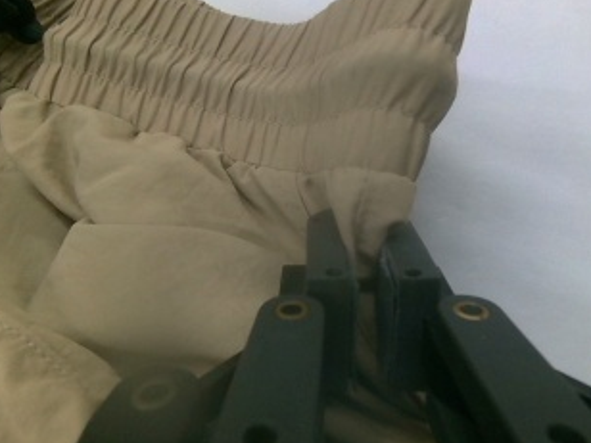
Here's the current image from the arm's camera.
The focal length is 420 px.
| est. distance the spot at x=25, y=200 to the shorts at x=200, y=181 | 82 mm |
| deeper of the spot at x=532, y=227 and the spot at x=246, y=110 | the spot at x=246, y=110 |
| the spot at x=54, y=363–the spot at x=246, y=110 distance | 113 mm |
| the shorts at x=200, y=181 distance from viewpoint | 166 mm |
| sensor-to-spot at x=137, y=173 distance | 170 mm |
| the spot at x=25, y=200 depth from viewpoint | 186 mm |
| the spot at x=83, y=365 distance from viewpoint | 108 mm |
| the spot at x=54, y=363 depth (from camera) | 108 mm |
